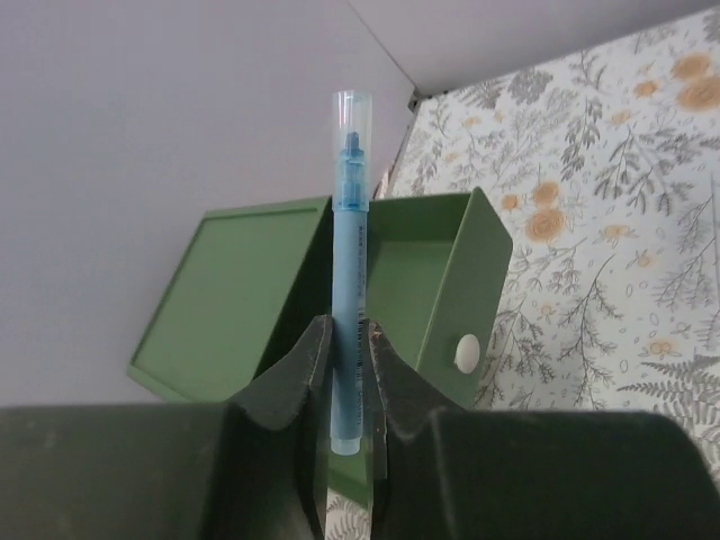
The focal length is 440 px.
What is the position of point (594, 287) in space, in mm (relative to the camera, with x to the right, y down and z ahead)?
(218, 12, 393)

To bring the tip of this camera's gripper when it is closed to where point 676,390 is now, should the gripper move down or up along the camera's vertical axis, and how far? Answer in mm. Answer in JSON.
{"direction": "down", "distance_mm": 68}

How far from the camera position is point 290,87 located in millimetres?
563

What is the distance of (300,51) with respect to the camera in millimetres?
574

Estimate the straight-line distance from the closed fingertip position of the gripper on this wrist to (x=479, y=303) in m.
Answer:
0.14

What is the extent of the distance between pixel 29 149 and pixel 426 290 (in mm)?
348

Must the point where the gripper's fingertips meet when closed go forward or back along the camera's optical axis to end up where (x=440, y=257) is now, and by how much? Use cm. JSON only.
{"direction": "forward", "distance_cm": 17.3}

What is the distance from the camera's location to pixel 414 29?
2.088ft

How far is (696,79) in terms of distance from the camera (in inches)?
16.51

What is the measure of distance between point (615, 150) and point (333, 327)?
432mm

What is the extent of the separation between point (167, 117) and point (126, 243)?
137 millimetres

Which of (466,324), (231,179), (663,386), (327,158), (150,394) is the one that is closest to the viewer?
(466,324)

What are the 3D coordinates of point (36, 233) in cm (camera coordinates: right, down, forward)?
(-26.7, -3.5, 37.0)

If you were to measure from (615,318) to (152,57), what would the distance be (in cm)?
50.0

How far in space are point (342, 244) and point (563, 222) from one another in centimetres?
37.8

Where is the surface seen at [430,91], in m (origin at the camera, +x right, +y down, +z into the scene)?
(0.132, -0.305, 0.735)

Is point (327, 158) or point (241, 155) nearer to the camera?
point (241, 155)

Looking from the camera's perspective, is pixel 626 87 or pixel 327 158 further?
pixel 327 158

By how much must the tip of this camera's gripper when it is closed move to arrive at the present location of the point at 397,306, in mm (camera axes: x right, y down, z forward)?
(36, 6, 178)

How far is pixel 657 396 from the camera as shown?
327mm

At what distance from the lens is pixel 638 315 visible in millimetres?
360

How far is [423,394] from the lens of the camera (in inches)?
3.25

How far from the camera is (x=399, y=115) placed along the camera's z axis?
712 mm

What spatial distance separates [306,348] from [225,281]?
0.28 metres

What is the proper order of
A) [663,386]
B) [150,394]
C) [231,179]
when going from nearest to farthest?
[663,386], [150,394], [231,179]

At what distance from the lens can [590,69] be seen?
508 mm

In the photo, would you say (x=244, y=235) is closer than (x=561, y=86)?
Yes
